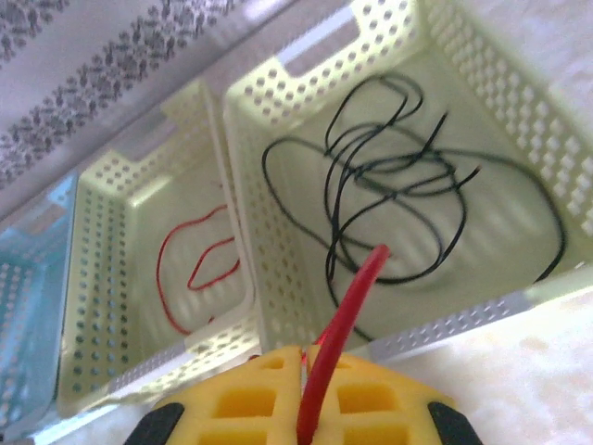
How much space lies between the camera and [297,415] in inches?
2.27

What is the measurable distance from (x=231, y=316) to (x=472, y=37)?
0.259 meters

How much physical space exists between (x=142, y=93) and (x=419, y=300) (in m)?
0.564

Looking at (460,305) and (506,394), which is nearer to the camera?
(506,394)

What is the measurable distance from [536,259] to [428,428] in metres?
0.229

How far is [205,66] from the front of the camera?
593 millimetres

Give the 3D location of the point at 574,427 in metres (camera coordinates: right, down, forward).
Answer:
(0.154, 0.111, 0.200)

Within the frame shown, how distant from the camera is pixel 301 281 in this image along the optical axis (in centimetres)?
30.6

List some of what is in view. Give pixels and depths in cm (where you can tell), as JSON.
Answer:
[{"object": "red wire", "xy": [350, 292]}, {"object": "basket", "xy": [500, 103], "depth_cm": 25.9}]

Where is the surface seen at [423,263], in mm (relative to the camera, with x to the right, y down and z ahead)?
(96, 28, 275)

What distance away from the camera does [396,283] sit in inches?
10.77

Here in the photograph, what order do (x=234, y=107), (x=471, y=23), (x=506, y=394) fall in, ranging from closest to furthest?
(x=506, y=394) → (x=471, y=23) → (x=234, y=107)

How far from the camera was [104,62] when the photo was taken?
0.558 metres

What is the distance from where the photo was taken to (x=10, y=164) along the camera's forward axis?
670 millimetres

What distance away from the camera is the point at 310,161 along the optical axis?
1.231 ft

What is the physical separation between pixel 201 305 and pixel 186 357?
0.115 m

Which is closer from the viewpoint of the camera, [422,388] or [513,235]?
[422,388]

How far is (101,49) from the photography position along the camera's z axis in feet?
1.777
